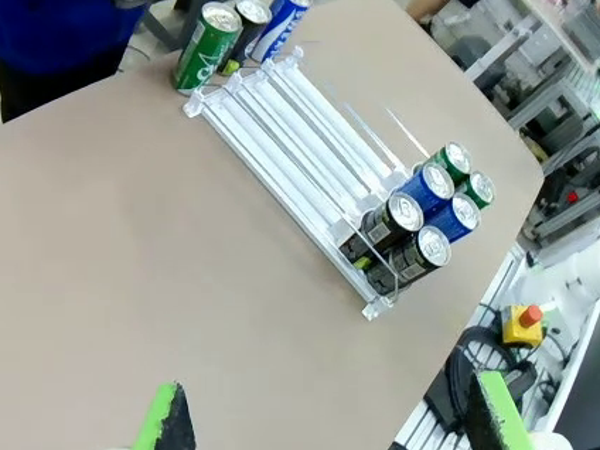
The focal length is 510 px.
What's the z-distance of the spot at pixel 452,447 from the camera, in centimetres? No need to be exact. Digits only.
81
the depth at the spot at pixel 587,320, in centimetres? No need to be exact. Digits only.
111
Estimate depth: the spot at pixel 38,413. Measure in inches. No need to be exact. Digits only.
17
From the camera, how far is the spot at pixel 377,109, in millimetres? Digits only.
879
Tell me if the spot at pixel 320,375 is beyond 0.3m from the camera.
yes
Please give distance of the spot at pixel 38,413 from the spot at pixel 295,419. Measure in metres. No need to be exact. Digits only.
0.28
